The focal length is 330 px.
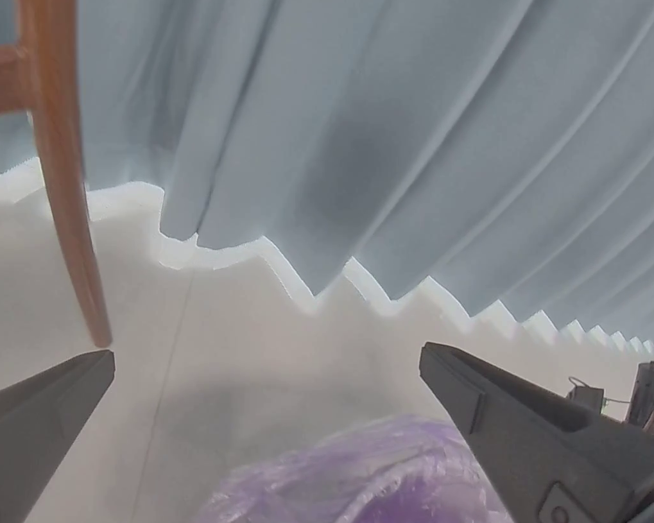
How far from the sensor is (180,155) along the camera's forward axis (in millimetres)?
370

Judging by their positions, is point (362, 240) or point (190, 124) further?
point (362, 240)

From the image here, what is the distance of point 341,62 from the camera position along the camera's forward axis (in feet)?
1.12

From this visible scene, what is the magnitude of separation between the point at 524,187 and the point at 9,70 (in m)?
0.56

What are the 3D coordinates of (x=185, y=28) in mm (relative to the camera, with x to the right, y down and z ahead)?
(-173, -293, 326)

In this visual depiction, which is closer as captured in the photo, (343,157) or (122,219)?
(343,157)

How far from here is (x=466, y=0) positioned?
0.872 ft

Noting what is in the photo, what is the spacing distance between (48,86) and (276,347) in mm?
470

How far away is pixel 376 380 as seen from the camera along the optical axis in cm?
57.4

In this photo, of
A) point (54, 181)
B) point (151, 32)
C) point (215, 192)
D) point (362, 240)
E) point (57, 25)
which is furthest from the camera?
point (362, 240)

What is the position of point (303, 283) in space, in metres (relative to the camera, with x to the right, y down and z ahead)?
(-0.042, 0.042, 0.620)

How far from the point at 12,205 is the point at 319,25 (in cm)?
54.4

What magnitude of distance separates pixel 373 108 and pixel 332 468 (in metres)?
0.37

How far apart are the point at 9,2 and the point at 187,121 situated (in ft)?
0.96

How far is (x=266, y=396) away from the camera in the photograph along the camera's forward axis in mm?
469

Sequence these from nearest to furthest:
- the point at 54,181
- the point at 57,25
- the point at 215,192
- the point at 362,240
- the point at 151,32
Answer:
the point at 57,25
the point at 54,181
the point at 151,32
the point at 215,192
the point at 362,240

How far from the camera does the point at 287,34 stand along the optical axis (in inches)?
10.51

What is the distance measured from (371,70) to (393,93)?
0.137ft

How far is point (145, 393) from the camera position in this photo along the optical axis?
15.14 inches

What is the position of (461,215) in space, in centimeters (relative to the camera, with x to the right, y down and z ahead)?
(21.3, -6.6, 51.4)

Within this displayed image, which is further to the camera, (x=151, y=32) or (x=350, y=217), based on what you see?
(x=350, y=217)

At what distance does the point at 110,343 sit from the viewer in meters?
0.39

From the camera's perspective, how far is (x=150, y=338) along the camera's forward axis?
0.42 meters
